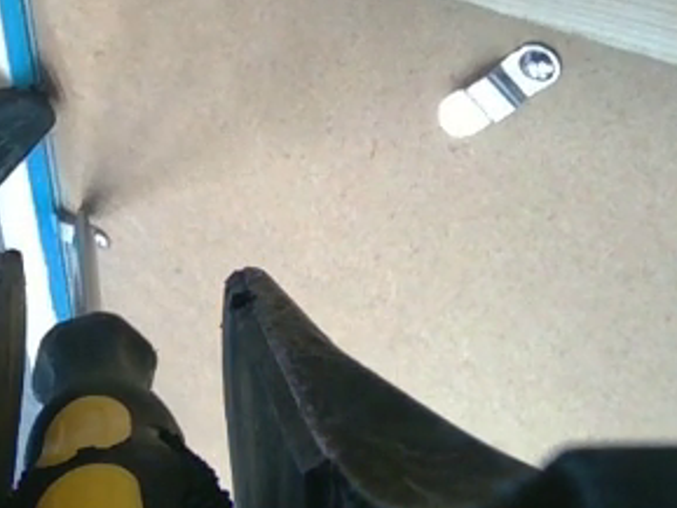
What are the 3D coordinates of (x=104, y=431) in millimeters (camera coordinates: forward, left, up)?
(113, 26, -20)

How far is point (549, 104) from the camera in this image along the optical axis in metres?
0.178

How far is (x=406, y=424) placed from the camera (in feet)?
0.295

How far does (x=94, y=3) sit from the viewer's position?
21.3cm

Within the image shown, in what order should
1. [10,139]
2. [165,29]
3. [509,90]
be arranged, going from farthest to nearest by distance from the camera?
1. [10,139]
2. [165,29]
3. [509,90]

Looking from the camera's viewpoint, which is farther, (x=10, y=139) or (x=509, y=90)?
(x=10, y=139)

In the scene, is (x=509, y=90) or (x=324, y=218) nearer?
(x=509, y=90)

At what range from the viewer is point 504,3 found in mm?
167

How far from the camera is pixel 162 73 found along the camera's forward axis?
21.7 cm

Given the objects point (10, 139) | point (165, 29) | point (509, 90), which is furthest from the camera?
point (10, 139)

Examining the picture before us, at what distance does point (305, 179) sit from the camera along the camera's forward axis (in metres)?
0.217

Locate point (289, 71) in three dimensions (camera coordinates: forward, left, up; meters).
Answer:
(0.200, 0.010, 0.036)

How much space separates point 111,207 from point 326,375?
170 millimetres

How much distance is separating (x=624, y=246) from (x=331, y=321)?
77 millimetres

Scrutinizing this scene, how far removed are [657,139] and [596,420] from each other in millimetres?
72

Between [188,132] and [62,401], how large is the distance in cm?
11.3

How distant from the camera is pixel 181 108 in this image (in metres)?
0.221

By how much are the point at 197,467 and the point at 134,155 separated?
5.58 inches

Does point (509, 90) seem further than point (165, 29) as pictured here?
No

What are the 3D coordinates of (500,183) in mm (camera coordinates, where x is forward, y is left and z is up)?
(194, -29, 13)

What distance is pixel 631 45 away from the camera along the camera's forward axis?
0.162m

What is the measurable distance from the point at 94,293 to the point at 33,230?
3.0 cm

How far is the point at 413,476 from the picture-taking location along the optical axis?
75 mm
